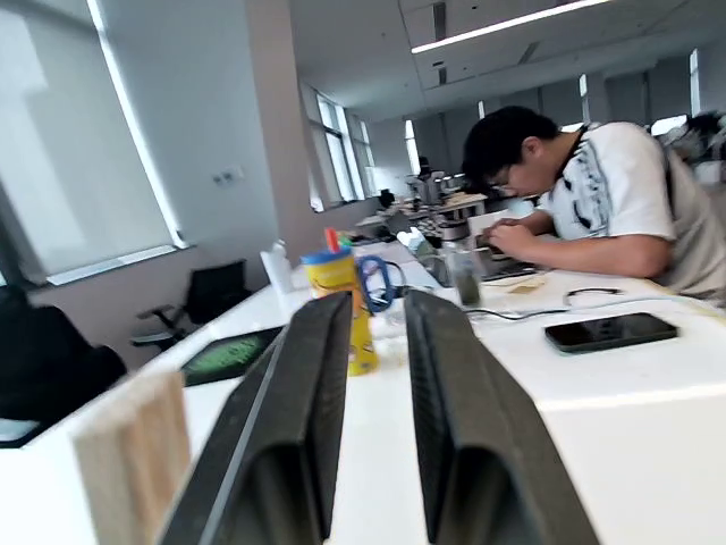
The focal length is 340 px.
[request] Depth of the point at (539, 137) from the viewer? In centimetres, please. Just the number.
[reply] 87.6
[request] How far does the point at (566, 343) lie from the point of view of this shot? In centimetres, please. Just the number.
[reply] 49.1
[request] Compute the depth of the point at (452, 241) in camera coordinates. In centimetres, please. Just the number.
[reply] 68.4
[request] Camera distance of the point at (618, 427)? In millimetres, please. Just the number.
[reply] 342
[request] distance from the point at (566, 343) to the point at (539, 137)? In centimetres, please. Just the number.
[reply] 61.7
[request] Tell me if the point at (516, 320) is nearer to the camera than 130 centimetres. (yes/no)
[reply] yes
